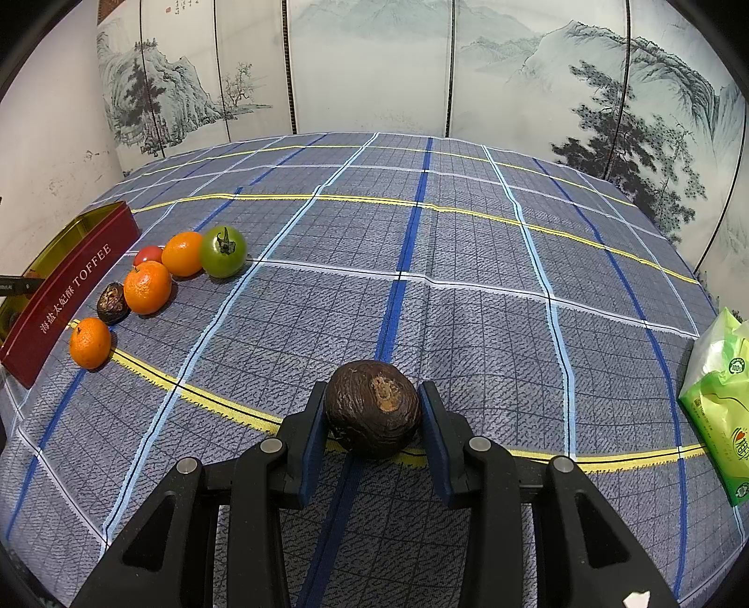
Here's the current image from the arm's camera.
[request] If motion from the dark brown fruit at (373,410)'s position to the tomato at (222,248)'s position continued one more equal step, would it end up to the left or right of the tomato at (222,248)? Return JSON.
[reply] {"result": "left"}
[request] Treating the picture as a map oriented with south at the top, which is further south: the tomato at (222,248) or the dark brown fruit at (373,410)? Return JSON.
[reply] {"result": "the tomato"}
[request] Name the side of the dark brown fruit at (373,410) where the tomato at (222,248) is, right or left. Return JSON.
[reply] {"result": "left"}
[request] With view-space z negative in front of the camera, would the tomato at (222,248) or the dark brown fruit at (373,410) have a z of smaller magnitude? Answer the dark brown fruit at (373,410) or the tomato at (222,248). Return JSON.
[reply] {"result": "the dark brown fruit"}
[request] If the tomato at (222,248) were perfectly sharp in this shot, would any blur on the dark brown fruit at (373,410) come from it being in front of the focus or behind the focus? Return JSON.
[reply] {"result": "in front of the focus"}
